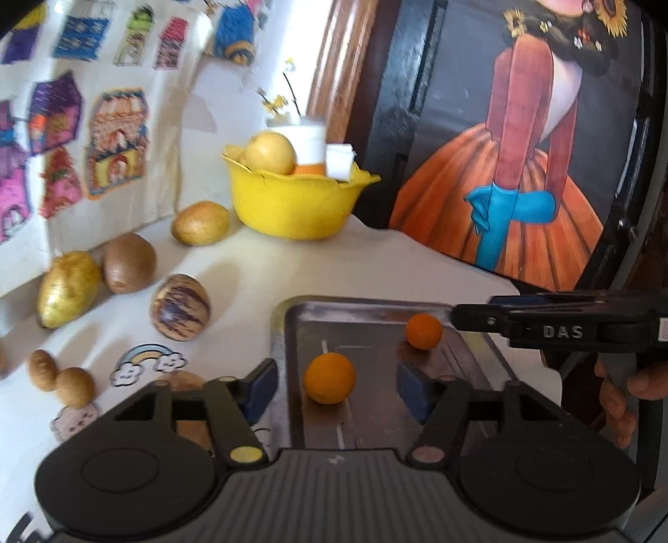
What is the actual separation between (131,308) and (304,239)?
24.7 centimetres

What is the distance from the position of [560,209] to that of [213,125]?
80.5 cm

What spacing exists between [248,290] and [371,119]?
21.62 inches

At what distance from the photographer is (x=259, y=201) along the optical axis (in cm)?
35.5

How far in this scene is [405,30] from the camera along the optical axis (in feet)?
1.68

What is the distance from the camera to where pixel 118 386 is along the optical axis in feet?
0.54

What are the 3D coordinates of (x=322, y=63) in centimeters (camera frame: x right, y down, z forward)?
(-2.4, -37.3, 41.3)

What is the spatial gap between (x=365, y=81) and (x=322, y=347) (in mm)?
631

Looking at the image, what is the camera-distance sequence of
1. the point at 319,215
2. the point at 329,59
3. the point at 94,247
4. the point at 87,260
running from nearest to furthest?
the point at 87,260
the point at 94,247
the point at 319,215
the point at 329,59

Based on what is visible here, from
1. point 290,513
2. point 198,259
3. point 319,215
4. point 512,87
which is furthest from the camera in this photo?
point 512,87

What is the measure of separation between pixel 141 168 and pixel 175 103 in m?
0.09

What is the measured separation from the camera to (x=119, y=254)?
224mm

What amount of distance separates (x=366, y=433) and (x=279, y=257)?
24.0 centimetres

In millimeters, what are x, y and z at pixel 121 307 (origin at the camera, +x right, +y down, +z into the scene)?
(-190, 17, 225)

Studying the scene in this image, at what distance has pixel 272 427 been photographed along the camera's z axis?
0.540 ft

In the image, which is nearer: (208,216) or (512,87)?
(208,216)

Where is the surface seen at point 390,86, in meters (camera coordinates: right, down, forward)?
(0.125, -0.461, 0.591)

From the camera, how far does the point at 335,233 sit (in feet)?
1.41

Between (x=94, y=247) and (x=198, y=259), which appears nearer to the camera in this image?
(x=94, y=247)

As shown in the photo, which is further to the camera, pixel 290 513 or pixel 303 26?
pixel 303 26

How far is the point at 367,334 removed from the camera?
10.77 inches

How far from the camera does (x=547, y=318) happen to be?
13.2cm

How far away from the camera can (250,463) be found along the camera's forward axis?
0.06 m
